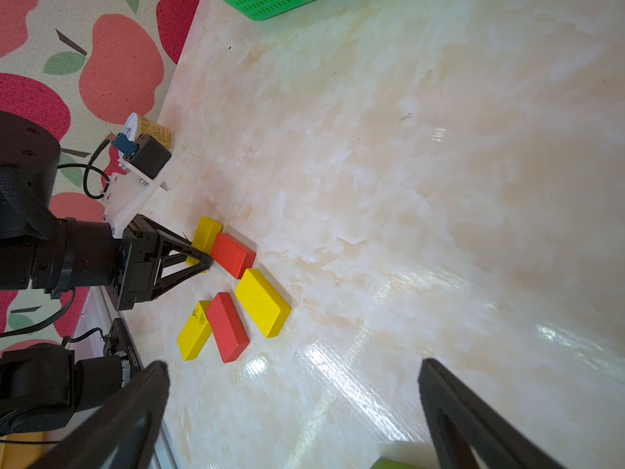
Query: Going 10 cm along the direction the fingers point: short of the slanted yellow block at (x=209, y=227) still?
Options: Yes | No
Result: Yes
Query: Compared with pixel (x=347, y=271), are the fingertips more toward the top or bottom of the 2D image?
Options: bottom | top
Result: bottom
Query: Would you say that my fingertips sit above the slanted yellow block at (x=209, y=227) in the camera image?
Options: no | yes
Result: no
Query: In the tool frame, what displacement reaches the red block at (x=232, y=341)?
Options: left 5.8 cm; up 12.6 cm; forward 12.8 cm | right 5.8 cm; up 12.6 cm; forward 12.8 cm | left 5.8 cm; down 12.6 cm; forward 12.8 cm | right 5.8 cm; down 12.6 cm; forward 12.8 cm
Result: left 5.8 cm; down 12.6 cm; forward 12.8 cm
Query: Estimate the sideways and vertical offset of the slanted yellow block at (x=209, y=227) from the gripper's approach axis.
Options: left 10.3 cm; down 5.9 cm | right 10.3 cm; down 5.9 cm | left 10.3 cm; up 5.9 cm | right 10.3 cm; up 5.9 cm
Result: left 10.3 cm; down 5.9 cm
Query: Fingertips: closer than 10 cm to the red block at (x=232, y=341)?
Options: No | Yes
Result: No
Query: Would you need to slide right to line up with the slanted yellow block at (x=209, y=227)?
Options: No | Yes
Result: No
